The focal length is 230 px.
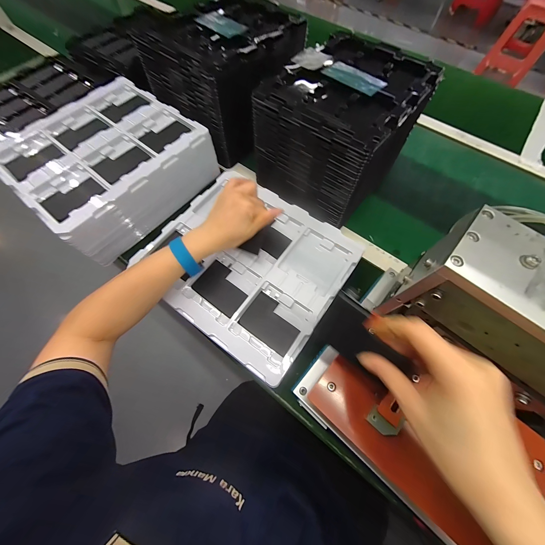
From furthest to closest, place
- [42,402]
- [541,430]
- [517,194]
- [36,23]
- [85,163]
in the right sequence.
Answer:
[36,23], [517,194], [85,163], [541,430], [42,402]

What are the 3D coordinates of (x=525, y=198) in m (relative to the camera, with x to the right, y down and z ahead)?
(0.541, -0.158, 0.496)

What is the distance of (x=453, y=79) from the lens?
0.669 m

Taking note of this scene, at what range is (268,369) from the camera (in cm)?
33.3

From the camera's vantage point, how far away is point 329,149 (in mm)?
353

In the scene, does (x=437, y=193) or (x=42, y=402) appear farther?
(x=437, y=193)

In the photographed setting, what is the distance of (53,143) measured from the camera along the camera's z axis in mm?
444

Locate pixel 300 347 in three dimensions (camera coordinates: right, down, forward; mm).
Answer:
(42, 113, 346)

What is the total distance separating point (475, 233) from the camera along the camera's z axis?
0.627 ft

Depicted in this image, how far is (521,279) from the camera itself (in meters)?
0.175

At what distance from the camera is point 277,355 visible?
346 mm

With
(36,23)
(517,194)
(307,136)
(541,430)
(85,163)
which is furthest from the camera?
(36,23)

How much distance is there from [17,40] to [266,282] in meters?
1.324

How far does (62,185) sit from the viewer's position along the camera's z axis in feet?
1.336

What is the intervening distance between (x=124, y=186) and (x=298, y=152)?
0.304m

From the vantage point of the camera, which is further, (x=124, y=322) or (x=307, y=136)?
(x=307, y=136)

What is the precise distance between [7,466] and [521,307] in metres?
0.397

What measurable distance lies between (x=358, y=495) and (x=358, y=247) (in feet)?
1.418

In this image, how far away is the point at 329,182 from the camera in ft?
1.293

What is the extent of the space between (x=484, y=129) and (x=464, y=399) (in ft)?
2.726

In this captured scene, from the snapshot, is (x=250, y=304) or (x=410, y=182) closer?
(x=250, y=304)

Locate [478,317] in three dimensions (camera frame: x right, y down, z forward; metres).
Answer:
(0.176, 0.038, 0.198)

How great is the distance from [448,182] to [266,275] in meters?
0.502
